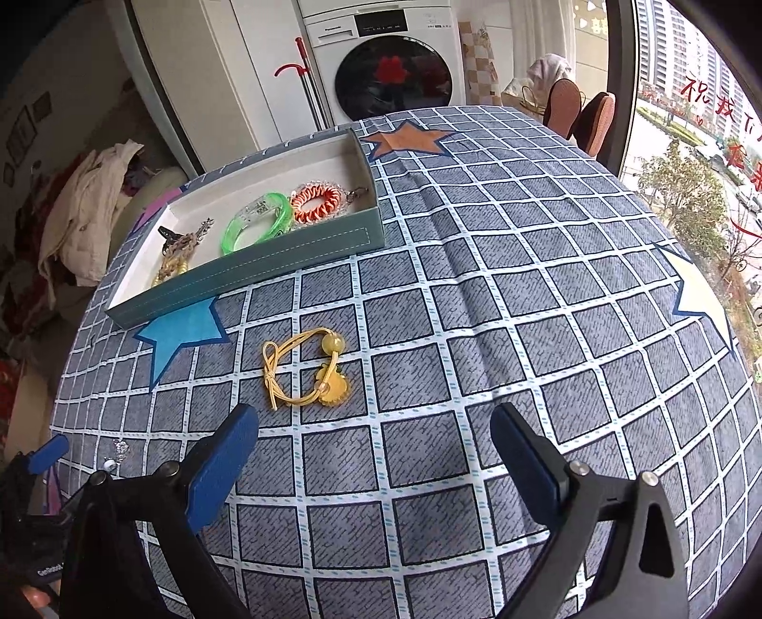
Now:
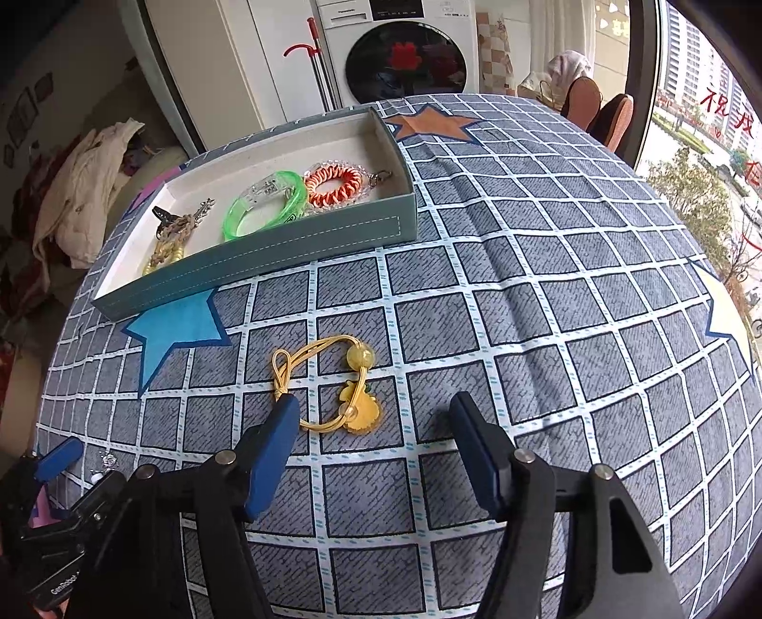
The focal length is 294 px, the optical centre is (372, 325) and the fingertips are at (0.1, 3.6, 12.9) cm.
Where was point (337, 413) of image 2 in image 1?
[313, 389]
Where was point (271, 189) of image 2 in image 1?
[262, 209]
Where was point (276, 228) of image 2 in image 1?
[266, 242]
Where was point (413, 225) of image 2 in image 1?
[380, 234]
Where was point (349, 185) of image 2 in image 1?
[328, 203]
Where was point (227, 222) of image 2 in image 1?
[225, 239]
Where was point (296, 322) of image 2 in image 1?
[283, 320]
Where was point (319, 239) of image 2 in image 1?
[302, 250]
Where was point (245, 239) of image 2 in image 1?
[240, 253]
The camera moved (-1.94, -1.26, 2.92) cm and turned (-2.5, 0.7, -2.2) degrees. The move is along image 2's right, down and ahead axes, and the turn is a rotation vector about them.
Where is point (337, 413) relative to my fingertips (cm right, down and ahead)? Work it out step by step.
In image 1: (313, 389)
Lens distortion: small
Without the rotation = (313, 389) rotated by (2.5, -0.7, 2.2) degrees = (308, 373)
Disparity in y = 373 − 413 = -40 px
Pixels from centre = 373 − 325 = 48 px
Depth = (focal length × move down − pixels from centre × move ahead) / disparity = (294 × (-1.26) − 48 × 2.92) / (-40) = (-370.44 − 140.16) / (-40) = -510.6 / (-40) = 12.8 cm
Right of the camera ≈ -1.6 cm
Down from the camera ≈ 4.0 cm
From the fingertips = (right, down, depth) − fingertips = (-1.6, 4.0, 12.8) − (0.1, 3.6, 12.9) = (-1.7, 0.4, -0.1) cm
Is that point where the fingertips would close? yes
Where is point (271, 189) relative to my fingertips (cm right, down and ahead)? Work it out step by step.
In image 1: (262, 209)
Lens distortion: too large to triangulate
Estimated depth ≈ 22.0 cm
Right of the camera ≈ -8.7 cm
Down from the camera ≈ -11.5 cm
From the fingertips = (right, down, depth) − fingertips = (-8.7, -11.5, 22.0) − (0.1, 3.6, 12.9) = (-8.8, -15.1, 9.1) cm
Is that point where the fingertips would close? no
